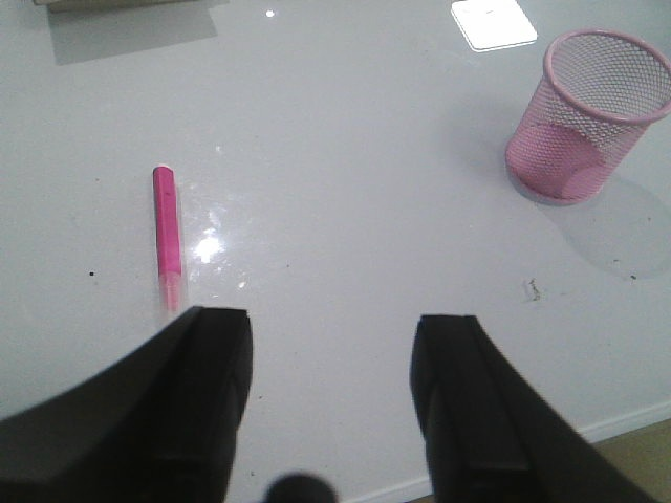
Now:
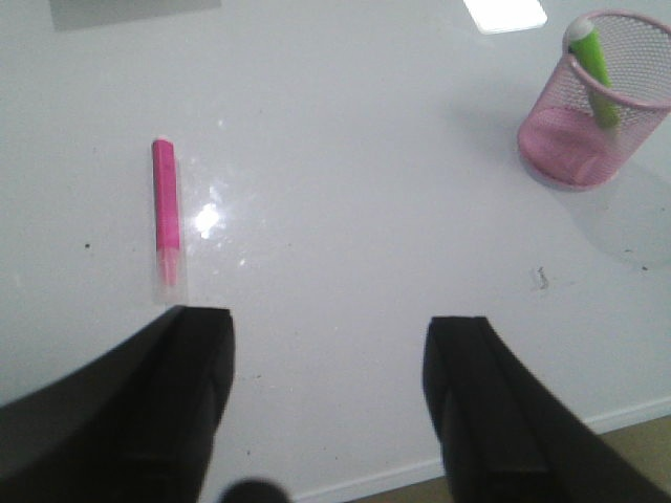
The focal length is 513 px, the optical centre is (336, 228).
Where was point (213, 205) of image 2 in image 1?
[213, 230]
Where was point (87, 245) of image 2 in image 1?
[91, 274]
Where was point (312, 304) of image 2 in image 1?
[311, 323]
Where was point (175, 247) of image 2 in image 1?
[177, 272]
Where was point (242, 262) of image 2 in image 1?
[242, 285]
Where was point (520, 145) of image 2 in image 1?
[508, 161]
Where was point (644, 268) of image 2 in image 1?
[632, 277]
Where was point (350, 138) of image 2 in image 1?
[344, 160]
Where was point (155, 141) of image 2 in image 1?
[156, 169]
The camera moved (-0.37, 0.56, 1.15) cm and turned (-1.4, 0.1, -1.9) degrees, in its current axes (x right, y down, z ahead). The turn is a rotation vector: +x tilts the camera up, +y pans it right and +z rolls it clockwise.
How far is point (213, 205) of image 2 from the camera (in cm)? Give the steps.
Match in image 1: (213, 230)
Lens distortion: small
With the camera's turn undone = (213, 230) rotated by (1.4, -0.1, 1.9) degrees = (212, 213)
Disparity in y = 213 - 205 = 8 px, too small to triangulate
Depth ≈ 37.5 cm
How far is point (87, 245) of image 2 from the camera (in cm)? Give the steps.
Match in image 1: (91, 274)
Lens distortion: small
With the camera's turn undone = (91, 274) rotated by (1.4, -0.1, 1.9) degrees = (89, 253)
Disparity in y = 253 - 245 = 8 px, too small to triangulate
Depth ≈ 35.7 cm
